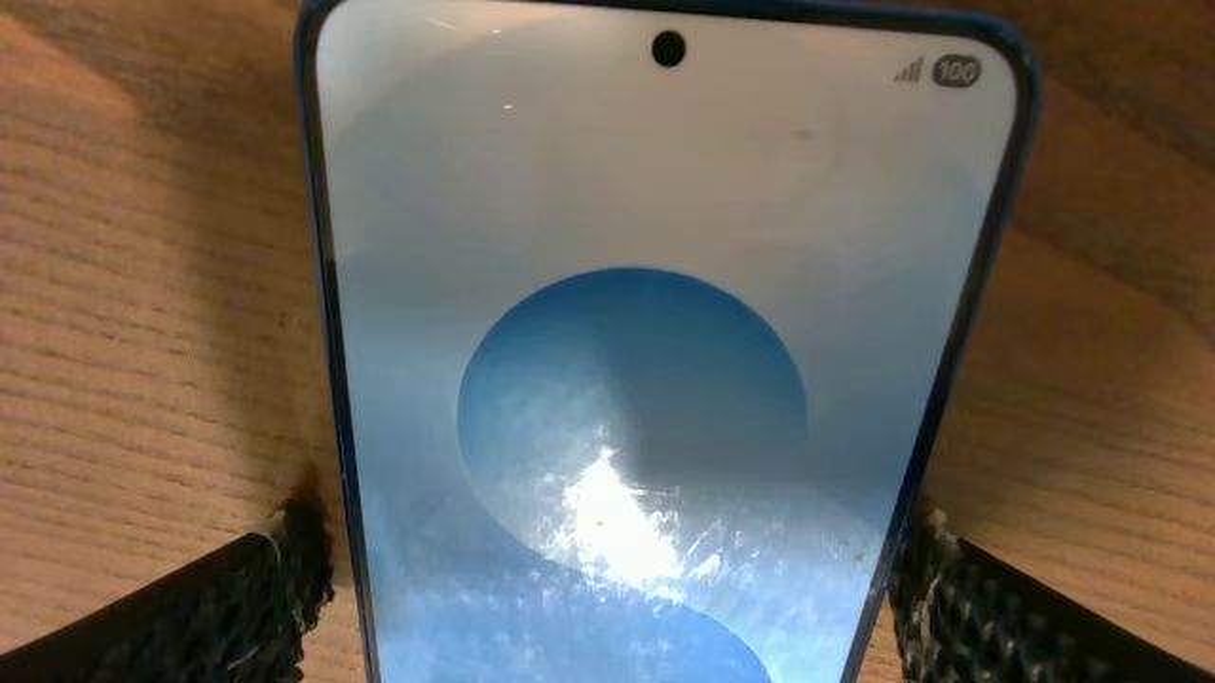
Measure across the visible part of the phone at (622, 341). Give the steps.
Real span ≈ 7.6 cm
Edges: (329, 341), (963, 341)
Apparent span = 963 − 329 = 634 px
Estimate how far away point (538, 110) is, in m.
0.062
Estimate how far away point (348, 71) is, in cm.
6.1
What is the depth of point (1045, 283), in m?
0.078
